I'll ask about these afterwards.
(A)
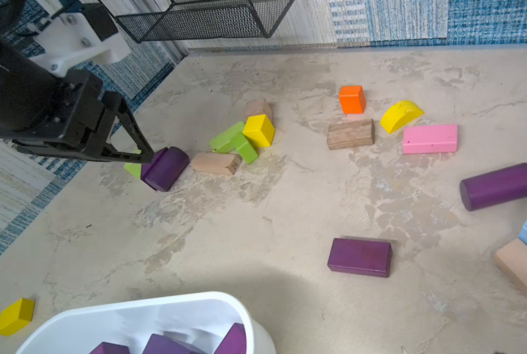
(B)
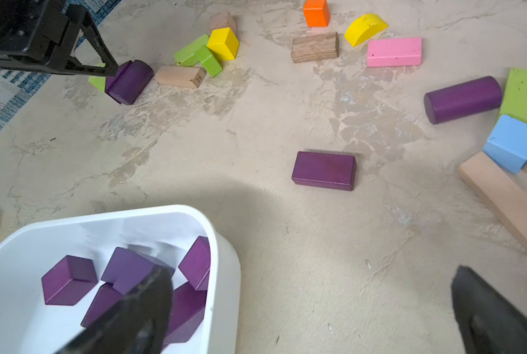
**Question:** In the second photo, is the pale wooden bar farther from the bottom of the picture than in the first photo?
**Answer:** yes

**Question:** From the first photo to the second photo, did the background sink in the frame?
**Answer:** no

